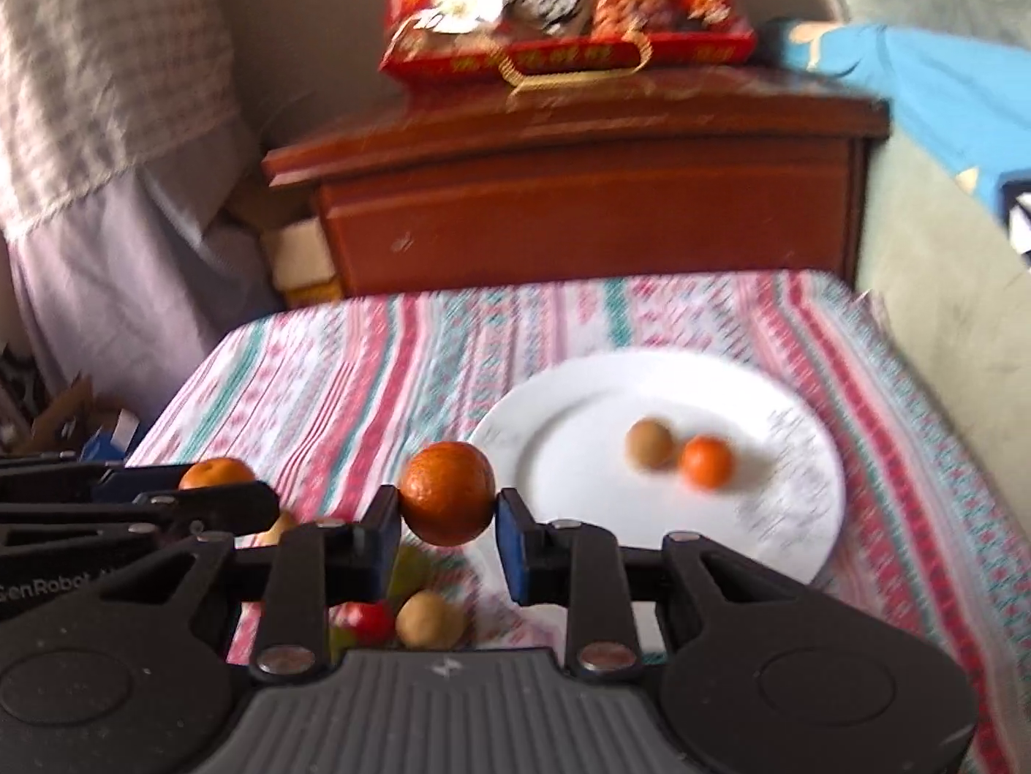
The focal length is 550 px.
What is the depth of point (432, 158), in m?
0.37
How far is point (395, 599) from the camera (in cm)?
23.5
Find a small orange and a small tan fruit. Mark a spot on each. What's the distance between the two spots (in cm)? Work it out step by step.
Small orange: at (705, 461), depth: about 24.1 cm
Small tan fruit: at (649, 442), depth: about 26.3 cm
Difference across the image: about 2.3 cm
Depth difference = 26.3 - 24.1 = 2.2 cm
Total distance = sqrt(difference across the image^2 + depth difference^2) = sqrt(2.3^2 + 2.2^2) = 3.2 cm
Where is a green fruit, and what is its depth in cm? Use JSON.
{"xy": [413, 571], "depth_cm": 24.1}
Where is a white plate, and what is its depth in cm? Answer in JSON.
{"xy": [782, 522], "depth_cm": 21.9}
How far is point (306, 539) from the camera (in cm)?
8.8
